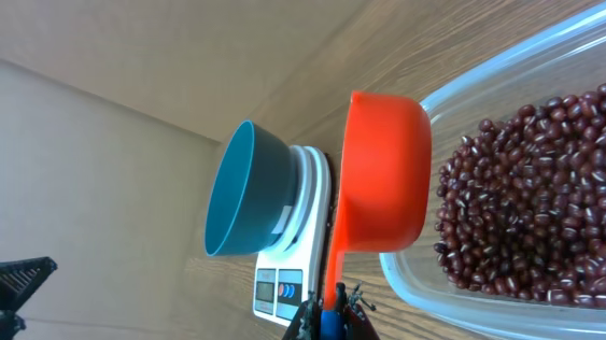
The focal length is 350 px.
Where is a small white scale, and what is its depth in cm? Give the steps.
Location: (287, 264)
Opposite edges: (277, 322), (311, 147)
Apparent size = √((311 − 277)² + (322 − 147)²) = 178 px
True size ≈ 21.0 cm
Distance from the camera = focal length × true size / apparent size = 350 × 21.0 / 178 = 41.3 cm
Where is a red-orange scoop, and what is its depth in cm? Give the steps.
Location: (385, 149)
Opposite edges: (338, 199), (425, 211)
Apparent size = √((425 − 338)² + (211 − 199)²) = 88 px
True size ≈ 2.9 cm
Distance from the camera = focal length × true size / apparent size = 350 × 2.9 / 88 = 11.5 cm
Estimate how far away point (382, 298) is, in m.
0.290
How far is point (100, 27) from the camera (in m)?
0.643
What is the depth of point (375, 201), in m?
0.109
